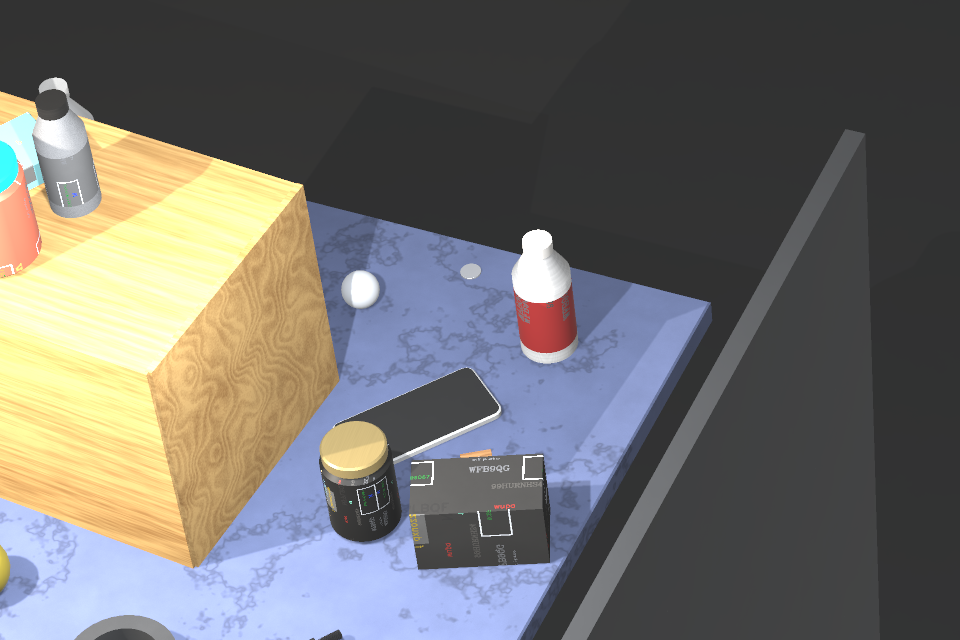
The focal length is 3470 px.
pixel x=452, y=46/the phone at x=432, y=413 farther from lens ... pixel x=452, y=46
the bottle at x=544, y=300/pixel x=99, y=115 farther from lens ... pixel x=99, y=115
pixel x=321, y=56/pixel x=378, y=538 farther from lens ... pixel x=321, y=56
the coin at x=470, y=271/pixel x=899, y=302 farther from lens ... pixel x=899, y=302
pixel x=724, y=639 distance to camera ... 3.28 metres
estimated depth of pixel x=373, y=436 ... 3.32 metres
